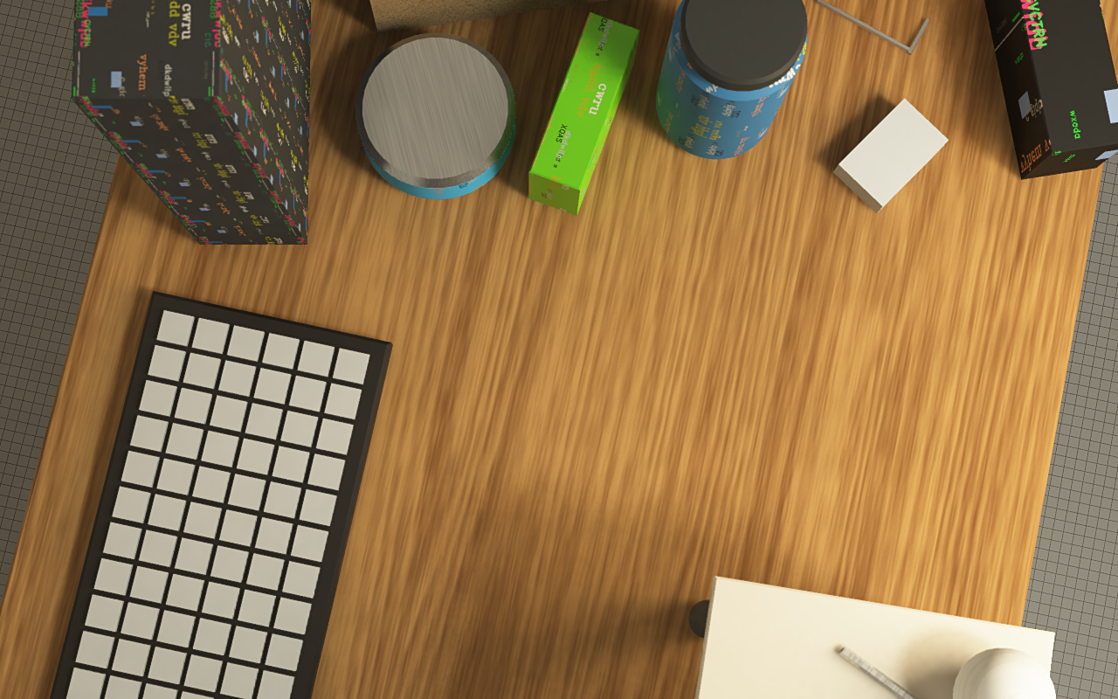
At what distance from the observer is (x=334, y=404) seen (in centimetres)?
94.3

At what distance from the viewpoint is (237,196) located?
33.79 inches

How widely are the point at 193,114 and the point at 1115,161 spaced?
1.25 meters

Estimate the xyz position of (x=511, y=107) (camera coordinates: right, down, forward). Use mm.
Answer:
(-25, -128, 951)

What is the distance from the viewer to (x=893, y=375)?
96.8cm

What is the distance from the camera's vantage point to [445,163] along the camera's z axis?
3.099 feet

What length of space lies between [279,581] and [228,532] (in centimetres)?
3.7

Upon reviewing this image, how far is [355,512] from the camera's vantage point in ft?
3.12

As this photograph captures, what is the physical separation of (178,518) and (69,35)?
0.96 meters

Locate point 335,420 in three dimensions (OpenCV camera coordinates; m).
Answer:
(-0.117, 0.037, 0.945)

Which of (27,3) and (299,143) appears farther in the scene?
(27,3)

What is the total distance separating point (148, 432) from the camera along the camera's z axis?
0.94 m

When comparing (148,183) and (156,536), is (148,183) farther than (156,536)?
No

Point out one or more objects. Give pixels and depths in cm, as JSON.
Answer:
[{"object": "can", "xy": [436, 115], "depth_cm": 94.8}, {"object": "block", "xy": [890, 155], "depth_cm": 96.7}]

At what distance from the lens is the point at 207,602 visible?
0.93 m

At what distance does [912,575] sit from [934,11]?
0.31 meters

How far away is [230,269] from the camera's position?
97.0 centimetres

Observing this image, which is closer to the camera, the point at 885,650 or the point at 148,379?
the point at 885,650
